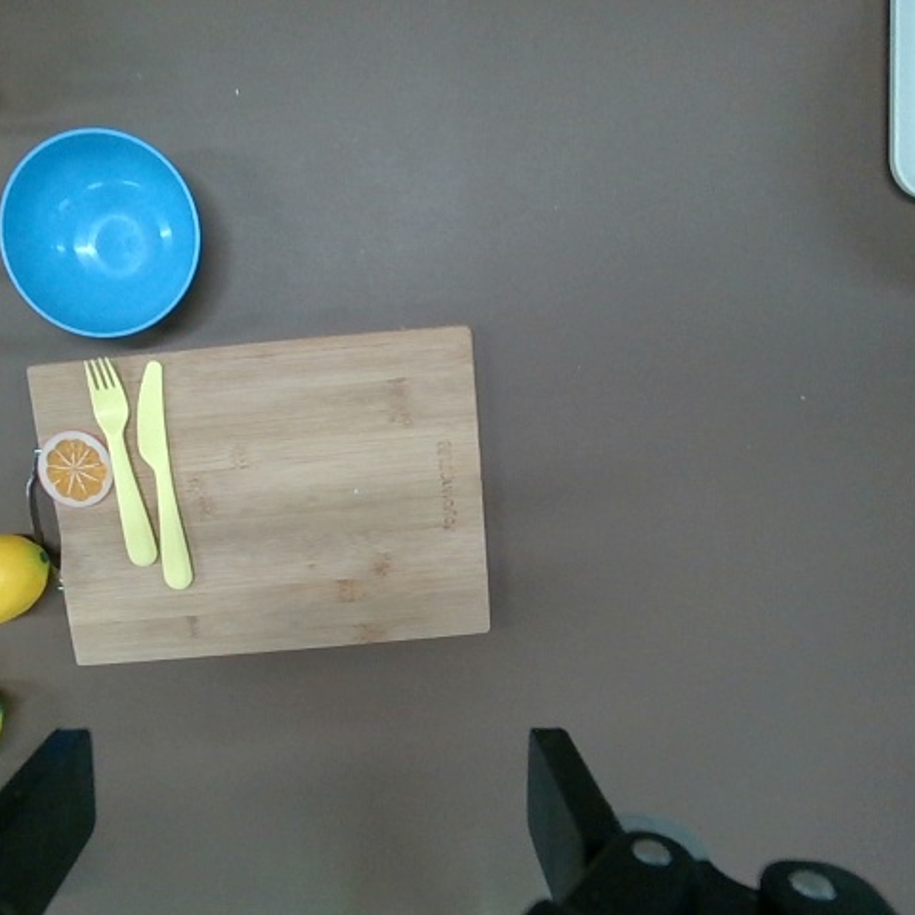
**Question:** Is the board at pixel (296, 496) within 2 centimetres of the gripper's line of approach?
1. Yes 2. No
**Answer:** 2. No

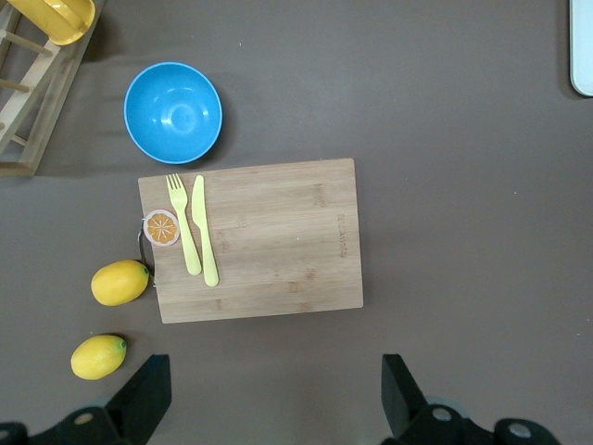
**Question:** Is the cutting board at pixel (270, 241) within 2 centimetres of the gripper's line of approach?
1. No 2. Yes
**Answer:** 1. No

